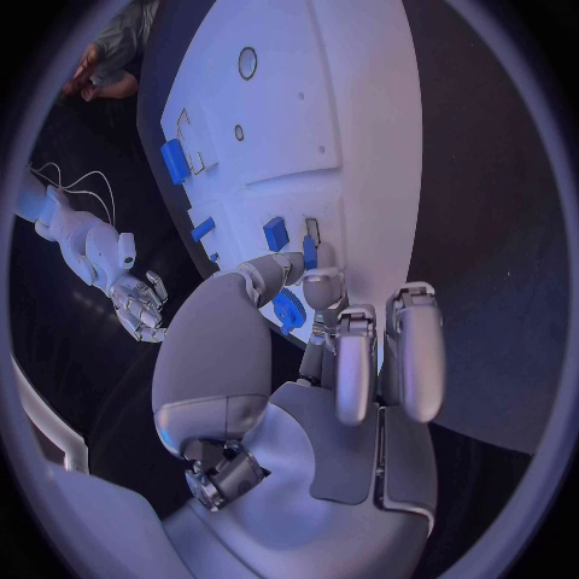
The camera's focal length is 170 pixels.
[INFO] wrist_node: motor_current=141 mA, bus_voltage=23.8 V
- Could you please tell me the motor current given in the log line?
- 141 mA
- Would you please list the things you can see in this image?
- Two robotic hands, a white board with cut-outs, several blue pieces, some thin white cables and part of a person.
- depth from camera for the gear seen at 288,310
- approximately 0.224 m
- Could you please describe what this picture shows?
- A grey robotic hand reaches over a white board with blue pieces on it, while another robotic hand and part of a person are visible to the left.
